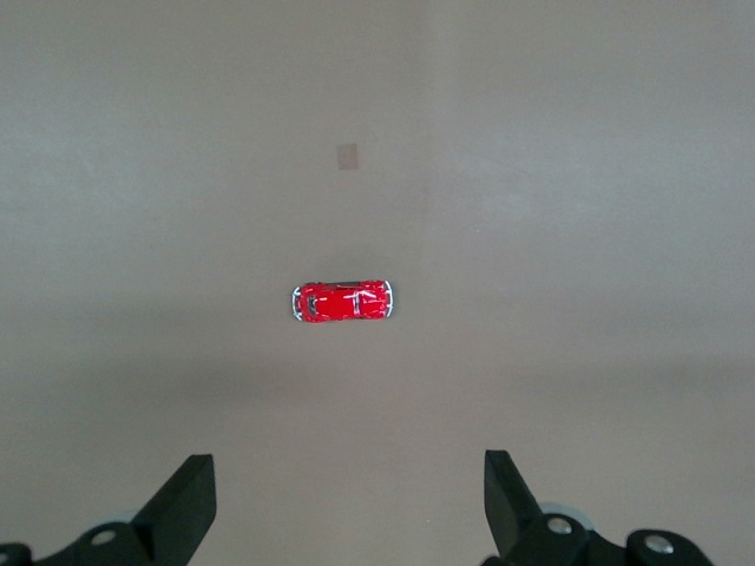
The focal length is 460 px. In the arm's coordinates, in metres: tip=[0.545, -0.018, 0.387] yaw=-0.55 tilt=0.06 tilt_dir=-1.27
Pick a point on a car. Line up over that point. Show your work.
Car: pixel (347, 300)
Where the gripper would land: (357, 300)
Error right in the image ~ -0.010 m
Error up in the image ~ 0.002 m
Image right, in the arm's axes = (cos(yaw), sin(yaw)) = (cos(-0.55), sin(-0.55)) = (0.853, -0.523)
Image up, in the arm's axes = (-sin(yaw), cos(yaw)) = (0.523, 0.853)
Move = error right * image right + error up * image up = -0.010 * (0.853, -0.523) + 0.002 * (0.523, 0.853) = (-0.007, 0.007) m
Target = tip + move = (0.545, -0.018) + (-0.007, 0.007) = (0.538, -0.011) m
Distance to move = sqrt((-0.007)**2 + 0.007**2) = 0.010 m
Lined up to begin with (within 0.02 m)? 0.010 < 0.02, so yes
